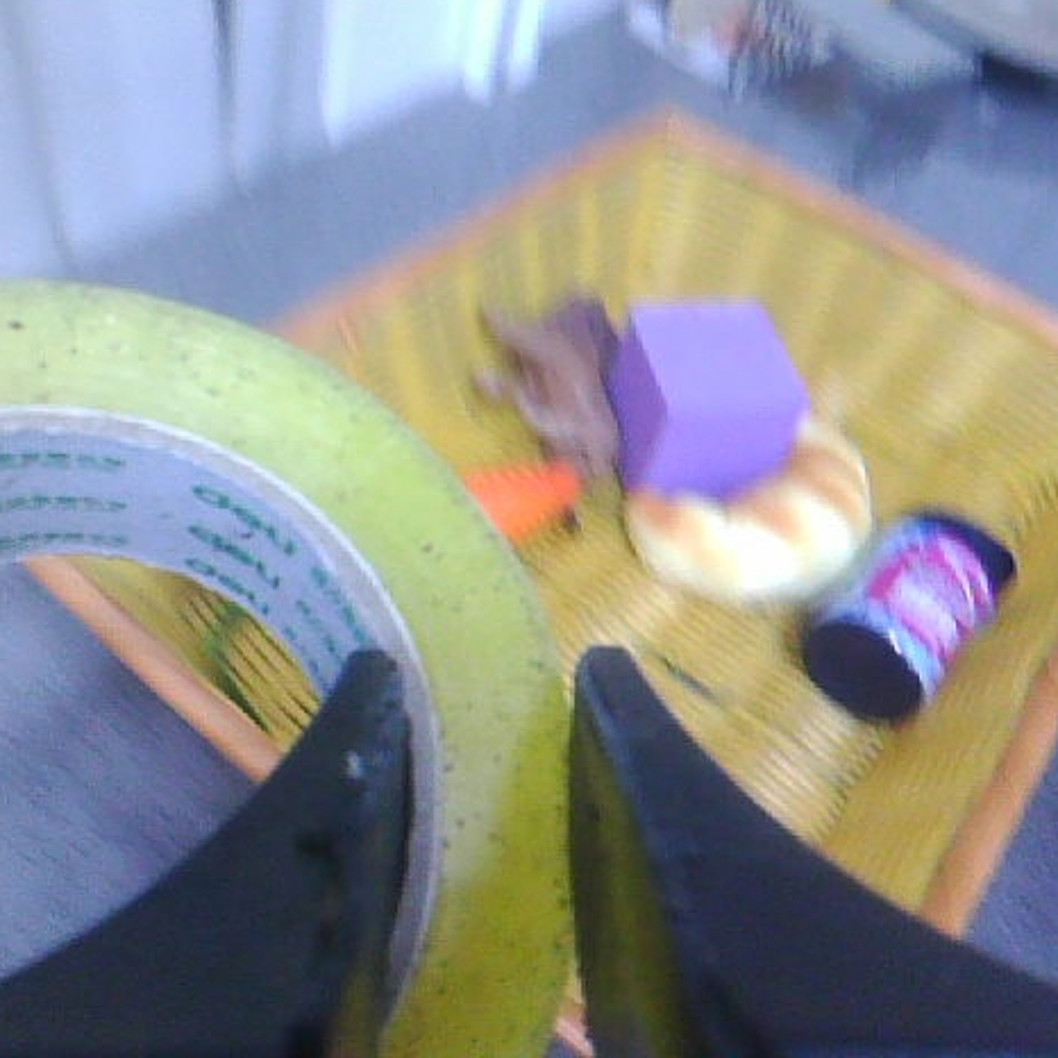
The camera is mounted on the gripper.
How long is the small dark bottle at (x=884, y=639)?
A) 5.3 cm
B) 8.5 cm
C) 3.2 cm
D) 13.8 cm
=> B) 8.5 cm
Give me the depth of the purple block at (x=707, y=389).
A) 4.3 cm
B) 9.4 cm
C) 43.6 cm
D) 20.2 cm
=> C) 43.6 cm
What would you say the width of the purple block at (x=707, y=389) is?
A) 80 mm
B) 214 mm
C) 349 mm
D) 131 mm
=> A) 80 mm
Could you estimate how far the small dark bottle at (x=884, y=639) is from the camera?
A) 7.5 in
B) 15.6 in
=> B) 15.6 in
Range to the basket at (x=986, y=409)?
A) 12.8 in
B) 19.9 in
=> B) 19.9 in
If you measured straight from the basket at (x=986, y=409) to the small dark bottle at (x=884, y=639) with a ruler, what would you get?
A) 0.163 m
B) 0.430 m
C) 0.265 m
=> A) 0.163 m
